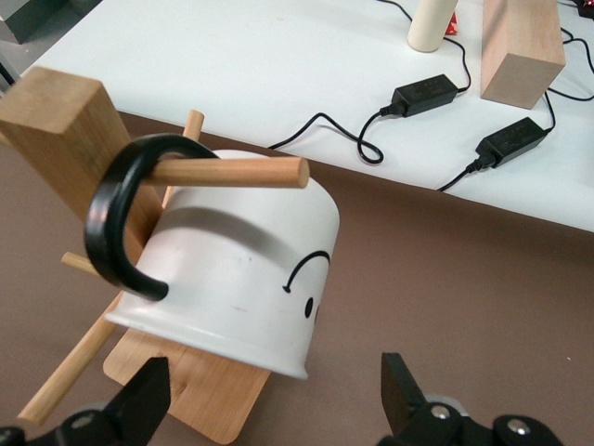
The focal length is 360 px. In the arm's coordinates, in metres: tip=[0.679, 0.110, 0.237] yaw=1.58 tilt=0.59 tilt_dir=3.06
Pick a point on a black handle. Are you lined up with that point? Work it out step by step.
Black handle: at (136, 160)
Going straight down, the gripper lands at: (277, 363)
Offset right in the picture: about -0.048 m
Offset up in the picture: about 0.053 m
Picture right, in the arm's axes = (cos(yaw), sin(yaw)) = (cos(1.58), sin(1.58)) = (-0.009, 1.000)
Picture up, in the arm's axes = (-sin(yaw), cos(yaw)) = (-1.000, -0.009)
Move = offset right * picture right + offset up * picture up = -0.048 * (-0.009, 1.000) + 0.053 * (-1.000, -0.009) = (-0.053, -0.048) m
Target = tip + move = (0.679, 0.110) + (-0.053, -0.048) = (0.626, 0.062) m
Length of the move = sqrt((-0.053)^2 + (-0.048)^2) = 0.072 m
Lined up (within 0.02 m)? 0.072 >= 0.02, so no
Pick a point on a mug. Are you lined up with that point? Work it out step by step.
Mug: at (227, 279)
Going straight down, the gripper lands at: (277, 363)
Offset right in the picture: about -0.019 m
Offset up in the picture: about 0.025 m
Picture right, in the arm's axes = (cos(yaw), sin(yaw)) = (cos(1.58), sin(1.58)) = (-0.009, 1.000)
Picture up, in the arm's axes = (-sin(yaw), cos(yaw)) = (-1.000, -0.009)
Move = offset right * picture right + offset up * picture up = -0.019 * (-0.009, 1.000) + 0.025 * (-1.000, -0.009) = (-0.025, -0.019) m
Target = tip + move = (0.679, 0.110) + (-0.025, -0.019) = (0.654, 0.091) m
Length of the move = sqrt((-0.025)^2 + (-0.019)^2) = 0.031 m
Lined up (within 0.02 m)? 0.031 >= 0.02, so no
